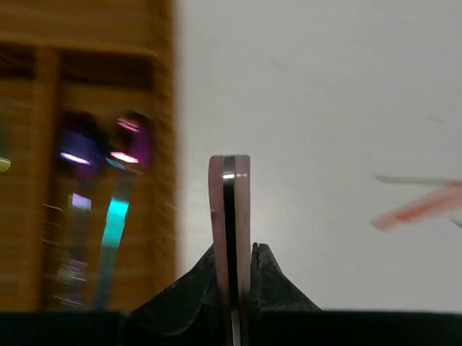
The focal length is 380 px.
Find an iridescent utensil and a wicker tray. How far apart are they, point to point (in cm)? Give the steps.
Iridescent utensil: pixel (132, 156), depth: about 34.4 cm
Wicker tray: pixel (49, 44), depth: about 31.3 cm
Gap in the image plane: about 10.9 cm
Depth gap = 34.4 - 31.3 = 3.1 cm
Straight-line distance = sqrt(gap in the image plane^2 + depth gap^2) = sqrt(10.9^2 + 3.1^2) = 11.3 cm
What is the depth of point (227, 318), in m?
0.10
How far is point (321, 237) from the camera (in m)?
0.40
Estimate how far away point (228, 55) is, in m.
0.40
